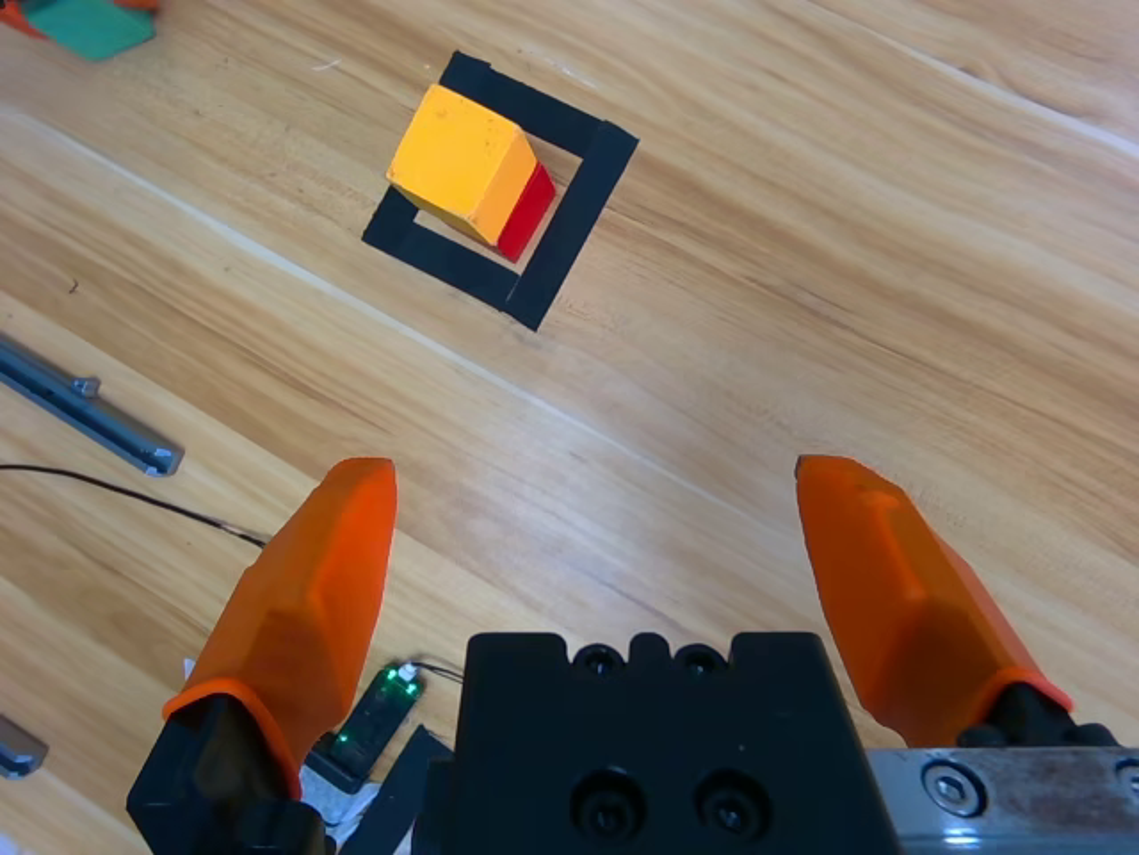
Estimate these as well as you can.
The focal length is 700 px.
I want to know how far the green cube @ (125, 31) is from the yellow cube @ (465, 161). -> 23.9 centimeters
